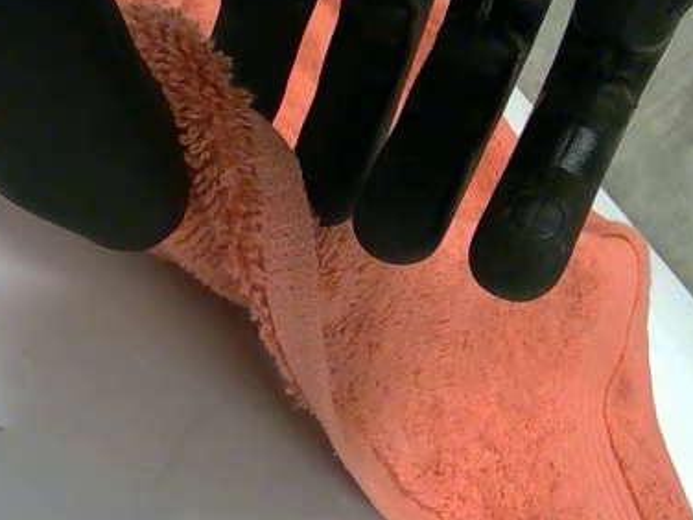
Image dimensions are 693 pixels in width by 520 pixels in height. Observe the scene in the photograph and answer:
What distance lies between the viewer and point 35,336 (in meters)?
0.15

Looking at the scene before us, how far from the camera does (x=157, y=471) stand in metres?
0.15

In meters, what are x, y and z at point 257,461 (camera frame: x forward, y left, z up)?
(0.175, 0.022, -0.049)

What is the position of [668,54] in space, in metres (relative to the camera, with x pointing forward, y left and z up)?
(0.654, -0.279, 0.178)

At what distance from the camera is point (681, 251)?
64.7 centimetres

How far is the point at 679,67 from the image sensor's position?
64.8cm

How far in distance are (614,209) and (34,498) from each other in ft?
1.99

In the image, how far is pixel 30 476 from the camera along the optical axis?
133 millimetres

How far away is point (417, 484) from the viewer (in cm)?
20.4

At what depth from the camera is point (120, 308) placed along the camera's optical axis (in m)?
0.18

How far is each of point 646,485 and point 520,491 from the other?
85 mm

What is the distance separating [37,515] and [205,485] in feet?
0.13

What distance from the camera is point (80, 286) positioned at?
174 mm

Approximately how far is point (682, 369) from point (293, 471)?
36.1 centimetres

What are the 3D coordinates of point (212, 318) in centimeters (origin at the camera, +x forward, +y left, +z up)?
(19.8, 3.7, -1.6)

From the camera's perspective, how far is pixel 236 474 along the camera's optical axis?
0.17m
